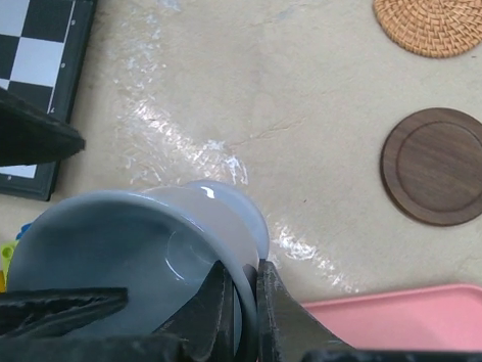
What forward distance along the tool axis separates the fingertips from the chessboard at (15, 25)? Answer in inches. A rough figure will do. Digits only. 9
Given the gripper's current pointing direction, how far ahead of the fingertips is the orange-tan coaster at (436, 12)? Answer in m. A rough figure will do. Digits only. 0.24
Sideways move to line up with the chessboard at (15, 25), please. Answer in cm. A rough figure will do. left 18
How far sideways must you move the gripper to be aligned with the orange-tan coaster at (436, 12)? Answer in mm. right 147
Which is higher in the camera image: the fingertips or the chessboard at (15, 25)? the chessboard at (15, 25)
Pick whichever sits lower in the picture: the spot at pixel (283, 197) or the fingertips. the fingertips
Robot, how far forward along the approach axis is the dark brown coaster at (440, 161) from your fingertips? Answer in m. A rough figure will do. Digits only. 0.14
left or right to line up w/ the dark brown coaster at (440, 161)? right
